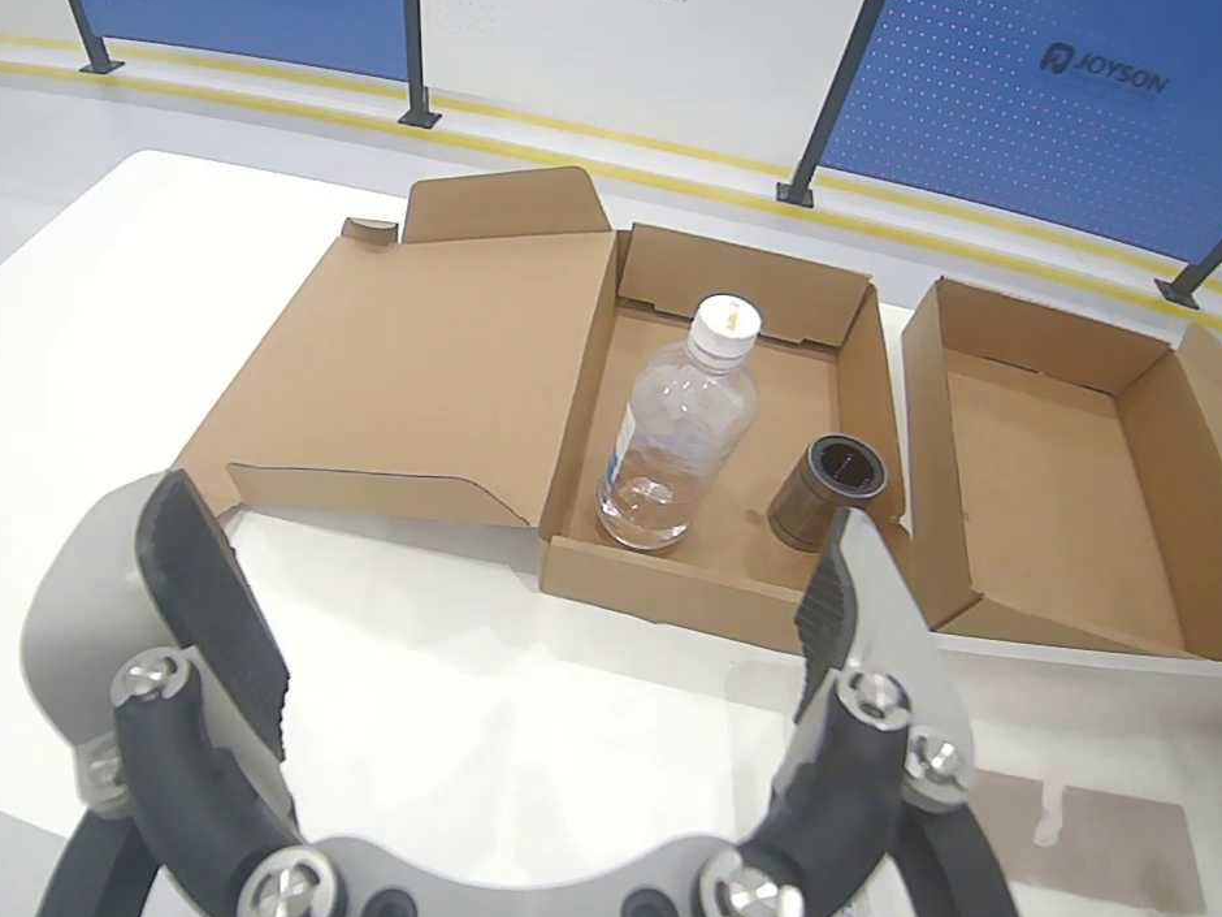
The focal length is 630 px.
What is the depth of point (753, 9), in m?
1.86
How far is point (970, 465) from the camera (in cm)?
48.5
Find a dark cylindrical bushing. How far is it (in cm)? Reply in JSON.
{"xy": [840, 468], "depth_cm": 40.0}
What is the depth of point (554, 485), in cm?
38.3
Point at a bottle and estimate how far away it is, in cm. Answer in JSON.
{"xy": [690, 407], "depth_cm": 31.6}
